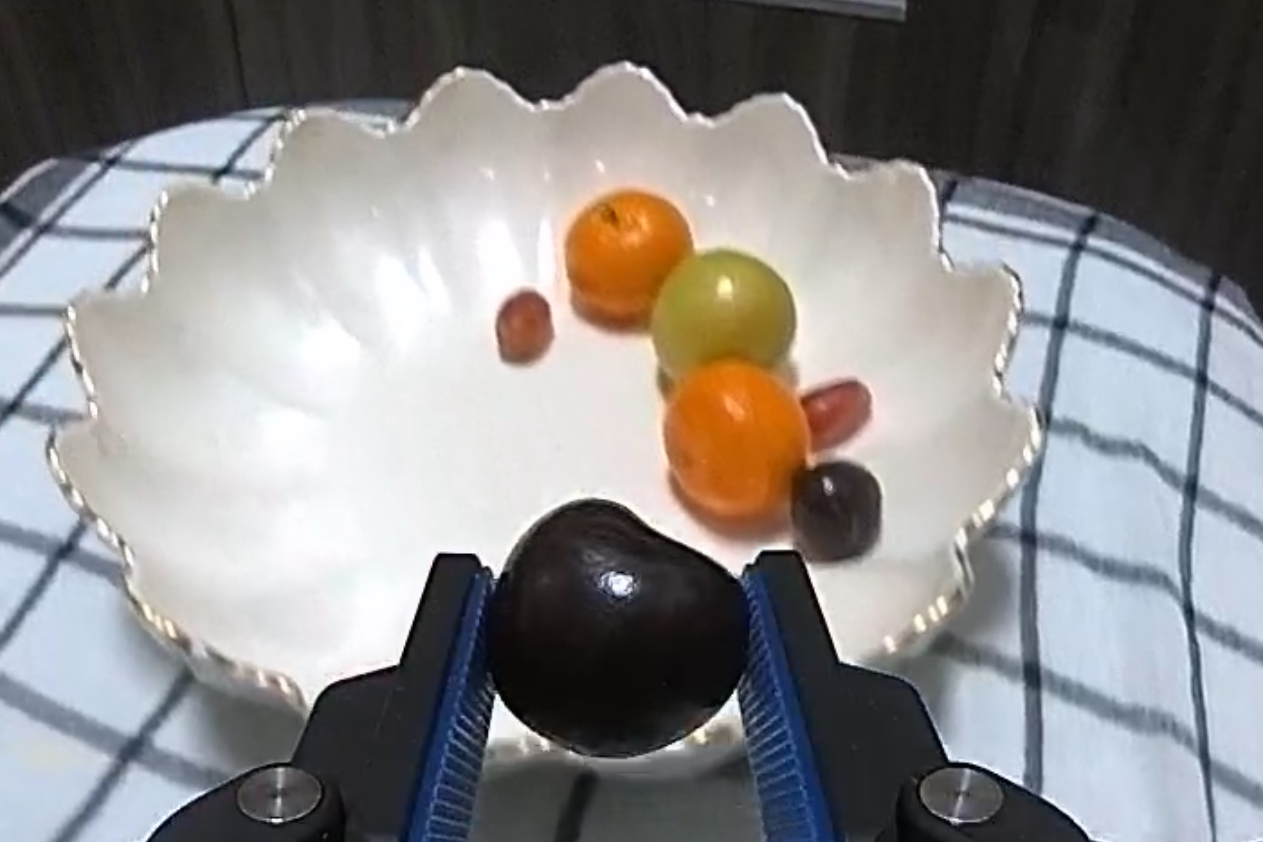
Query: How wide is the dark cherry at (x=613, y=633) where the fingers would close on it?
(A) 1.8 inches
(B) 3.3 inches
(C) 1.0 inches
Result: C
Query: What distance separates the white scalloped bowl at (x=303, y=422) from the dark cherry at (x=613, y=633)?
(A) 11.0 inches
(B) 17.2 inches
Result: A
Query: For this photo, is the white scalloped bowl at (x=303, y=422) or the dark cherry at (x=613, y=633) closer to the camera?
(A) the dark cherry
(B) the white scalloped bowl
Result: A
